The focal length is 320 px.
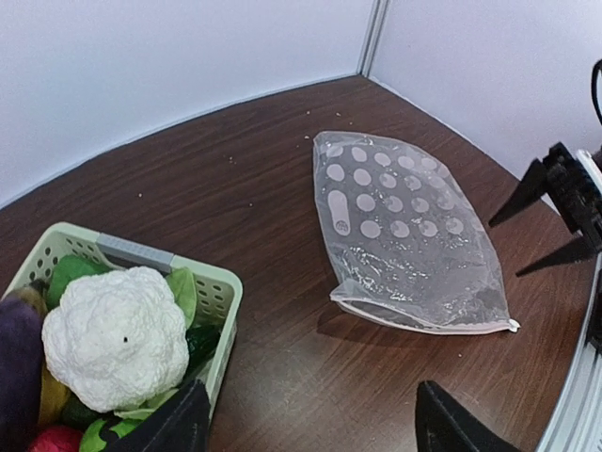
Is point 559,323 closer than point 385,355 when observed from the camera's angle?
No

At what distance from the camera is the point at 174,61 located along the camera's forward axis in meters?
0.44

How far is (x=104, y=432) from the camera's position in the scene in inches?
5.99

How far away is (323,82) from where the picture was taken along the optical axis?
0.67 m

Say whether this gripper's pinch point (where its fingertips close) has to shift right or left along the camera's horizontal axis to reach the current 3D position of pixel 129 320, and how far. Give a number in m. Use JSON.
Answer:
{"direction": "left", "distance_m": 0.115}

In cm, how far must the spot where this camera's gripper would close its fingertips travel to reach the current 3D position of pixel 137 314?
14.2

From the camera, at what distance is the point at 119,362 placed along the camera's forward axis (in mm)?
165

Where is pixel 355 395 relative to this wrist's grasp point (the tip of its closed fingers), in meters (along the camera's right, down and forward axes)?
(0.042, 0.098, 0.176)

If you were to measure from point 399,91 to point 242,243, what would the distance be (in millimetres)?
618

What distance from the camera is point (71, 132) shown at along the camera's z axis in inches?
15.16

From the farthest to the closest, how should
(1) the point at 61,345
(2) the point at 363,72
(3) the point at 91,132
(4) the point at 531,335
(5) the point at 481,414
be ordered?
(2) the point at 363,72 > (3) the point at 91,132 > (4) the point at 531,335 > (5) the point at 481,414 > (1) the point at 61,345

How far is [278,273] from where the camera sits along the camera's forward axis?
34.3 centimetres

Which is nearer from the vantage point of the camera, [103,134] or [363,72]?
[103,134]

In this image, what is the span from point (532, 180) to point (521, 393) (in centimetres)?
24.4

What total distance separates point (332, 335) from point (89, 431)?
9.26 inches

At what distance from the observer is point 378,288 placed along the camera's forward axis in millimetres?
345

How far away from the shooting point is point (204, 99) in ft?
1.74

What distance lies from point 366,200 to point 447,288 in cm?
15.6

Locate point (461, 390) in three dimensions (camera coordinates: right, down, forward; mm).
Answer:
(161, 164, 281)

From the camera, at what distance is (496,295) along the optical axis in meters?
0.34

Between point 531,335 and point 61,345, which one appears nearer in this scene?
point 61,345

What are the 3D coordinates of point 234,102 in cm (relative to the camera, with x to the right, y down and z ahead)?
(-14.5, -25.9, 56.7)

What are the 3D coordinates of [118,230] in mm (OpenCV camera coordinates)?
(-237, -6, 344)

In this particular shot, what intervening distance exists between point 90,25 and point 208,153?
27.5 cm

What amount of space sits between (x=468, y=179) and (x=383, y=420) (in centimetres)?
44.0

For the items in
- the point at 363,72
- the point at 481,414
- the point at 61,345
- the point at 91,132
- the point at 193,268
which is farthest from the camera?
the point at 363,72

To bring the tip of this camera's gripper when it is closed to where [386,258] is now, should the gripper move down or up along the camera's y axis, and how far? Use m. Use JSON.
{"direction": "up", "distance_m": 0.025}
